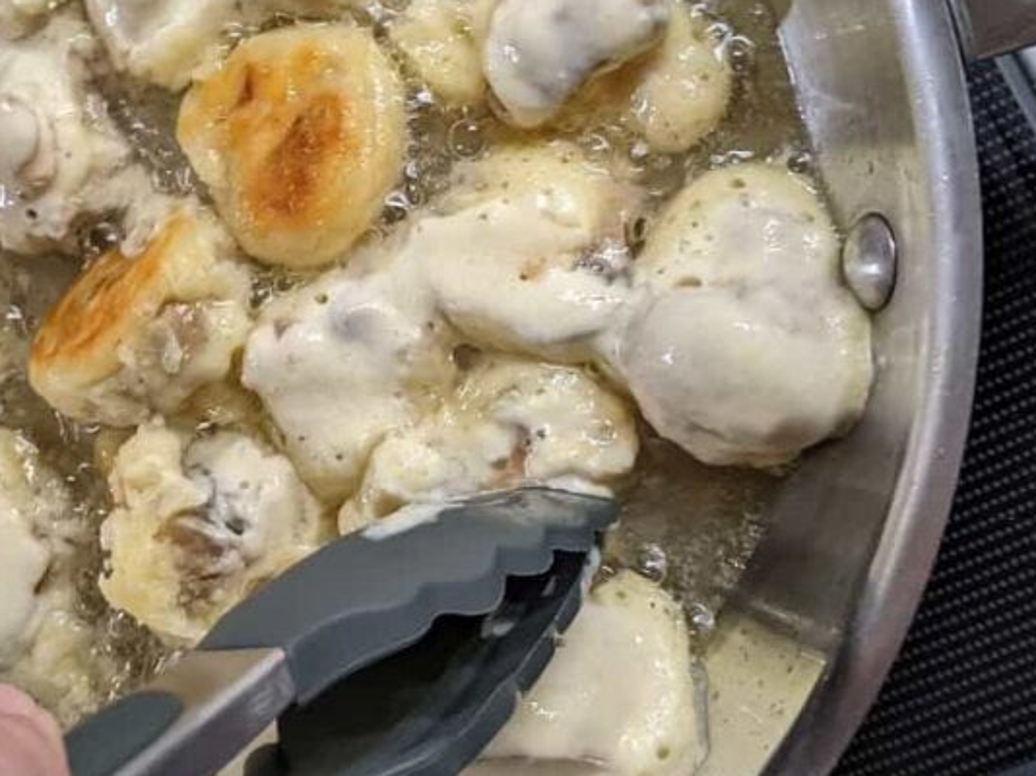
Verify: width of the fried food piece near (745, 323) > 0.02 m? Return a boolean.
True
Verify: width of the golden brown fried piece near (297, 140) > 0.08 m? Return a boolean.
False
Camera-to-golden brown fried piece near (297, 140) range? Tell me briefly.
0.51 m from the camera.
What is the distance between the camera and the fried food piece near (745, 323)? Answer in a sentence.
It's 0.48 m away.
